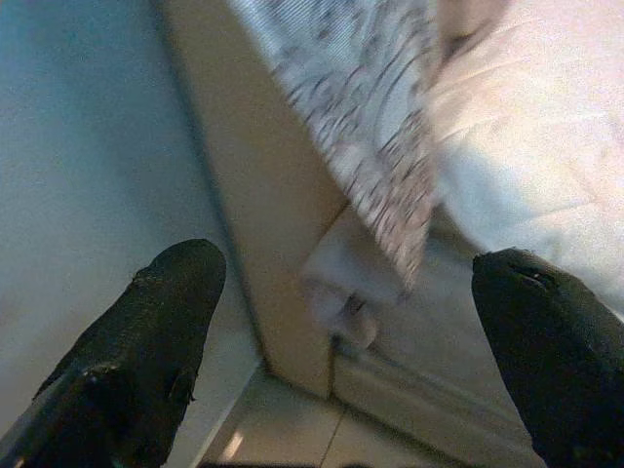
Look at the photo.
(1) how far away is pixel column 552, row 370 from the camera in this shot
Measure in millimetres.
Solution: roughly 70mm
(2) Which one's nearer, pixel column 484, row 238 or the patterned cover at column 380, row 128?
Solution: the patterned cover at column 380, row 128
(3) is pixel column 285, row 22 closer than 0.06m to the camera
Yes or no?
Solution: no
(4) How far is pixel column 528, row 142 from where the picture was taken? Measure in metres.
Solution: roughly 0.332m
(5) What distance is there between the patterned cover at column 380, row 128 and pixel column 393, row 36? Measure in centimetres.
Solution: roughly 4.2cm
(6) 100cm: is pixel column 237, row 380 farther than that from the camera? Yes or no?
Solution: no
